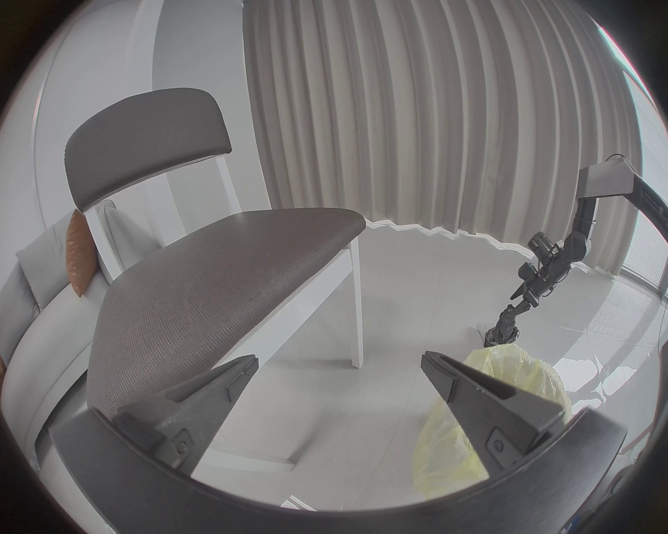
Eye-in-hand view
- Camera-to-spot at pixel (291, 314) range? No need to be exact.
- About 0.20 m from the camera.
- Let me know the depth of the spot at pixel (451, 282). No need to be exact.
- Maybe 0.77 m.
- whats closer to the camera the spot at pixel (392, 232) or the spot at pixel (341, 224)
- The spot at pixel (341, 224) is closer.
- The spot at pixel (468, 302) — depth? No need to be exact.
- The depth is 0.65 m.
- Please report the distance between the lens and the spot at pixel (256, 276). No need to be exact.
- 0.16 m from the camera.
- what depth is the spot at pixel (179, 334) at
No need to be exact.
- Close to 0.11 m.
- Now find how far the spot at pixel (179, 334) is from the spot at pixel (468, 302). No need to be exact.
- Best guess: 0.89 m.
